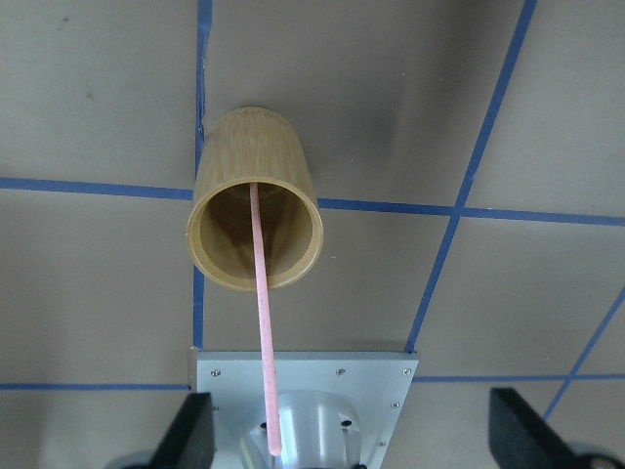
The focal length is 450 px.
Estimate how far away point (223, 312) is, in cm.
46.2
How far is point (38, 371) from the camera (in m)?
0.476
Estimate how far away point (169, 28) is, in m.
0.318
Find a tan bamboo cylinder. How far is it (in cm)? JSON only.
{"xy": [252, 144], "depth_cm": 28.8}
